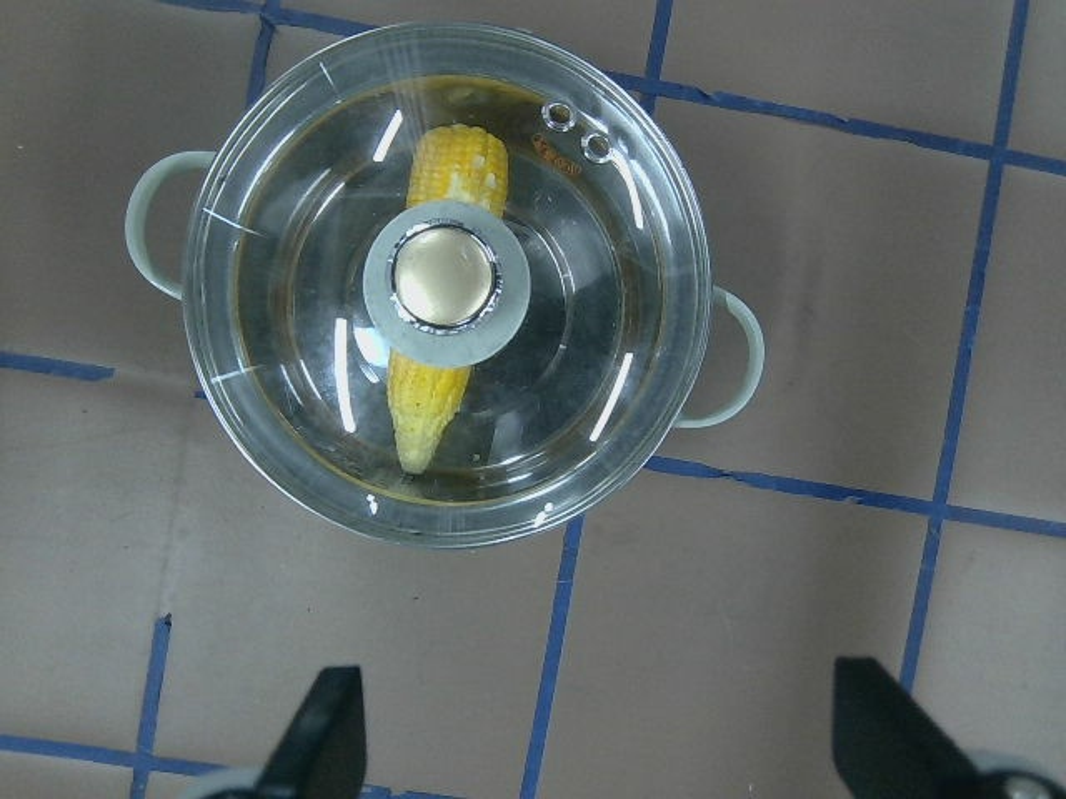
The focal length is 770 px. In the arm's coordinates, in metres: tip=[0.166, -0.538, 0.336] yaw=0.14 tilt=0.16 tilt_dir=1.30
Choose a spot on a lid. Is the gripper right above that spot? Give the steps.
Lid: at (450, 267)
Going straight down, the gripper lands at: (536, 536)
Error right in the picture ≈ -0.033 m
Error up in the picture ≈ 0.114 m
Picture right, in the arm's axes = (cos(yaw), sin(yaw)) = (cos(0.14), sin(0.14)) = (0.990, 0.140)
Picture up, in the arm's axes = (-sin(yaw), cos(yaw)) = (-0.140, 0.990)
Move = error right × picture right + error up × picture up = -0.033 × (0.990, 0.140) + 0.114 × (-0.140, 0.990) = (-0.049, 0.108) m
Target = tip + move = (0.166, -0.538) + (-0.049, 0.108) = (0.117, -0.430) m
Length of the move = √((-0.049)² + 0.108²) = 0.119 m
Lined up (within 0.02 m)? 0.119 ≥ 0.02, so no
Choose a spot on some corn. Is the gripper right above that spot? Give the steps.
Corn: at (460, 162)
Going straight down, the gripper lands at: (536, 536)
Error right in the picture ≈ -0.032 m
Error up in the picture ≈ 0.187 m
Picture right, in the arm's axes = (cos(yaw), sin(yaw)) = (cos(0.14), sin(0.14)) = (0.990, 0.140)
Picture up, in the arm's axes = (-sin(yaw), cos(yaw)) = (-0.140, 0.990)
Move = error right × picture right + error up × picture up = -0.032 × (0.990, 0.140) + 0.187 × (-0.140, 0.990) = (-0.058, 0.181) m
Target = tip + move = (0.166, -0.538) + (-0.058, 0.181) = (0.108, -0.357) m
Length of the move = √((-0.058)² + 0.181²) = 0.190 m
Lined up (within 0.02 m)? 0.190 ≥ 0.02, so no
